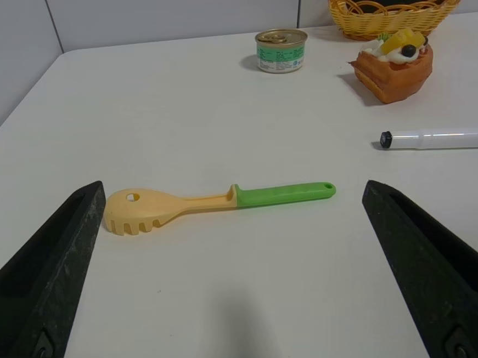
Operator: In comparison with the tin can at (279, 41), is the basket at (388, 22) positioned left or right in the photo?
Robot: right
Operator: Would the tin can at (279, 41) be too wide for fingers opened to 1 in? True or false?
Robot: true
